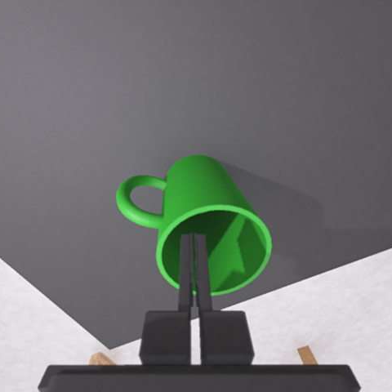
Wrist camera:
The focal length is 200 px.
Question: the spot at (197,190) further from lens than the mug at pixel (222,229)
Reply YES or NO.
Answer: NO.

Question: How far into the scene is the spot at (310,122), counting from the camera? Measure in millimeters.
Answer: The depth is 213 millimeters.

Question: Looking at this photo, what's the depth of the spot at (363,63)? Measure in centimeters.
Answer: Its depth is about 19.5 centimeters.

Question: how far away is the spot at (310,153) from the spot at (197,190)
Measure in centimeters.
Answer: I'd say 16.1 centimeters.

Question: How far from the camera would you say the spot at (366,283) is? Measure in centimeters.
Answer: Approximately 130.2 centimeters.

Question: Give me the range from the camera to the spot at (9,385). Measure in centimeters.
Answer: Maybe 144.1 centimeters.

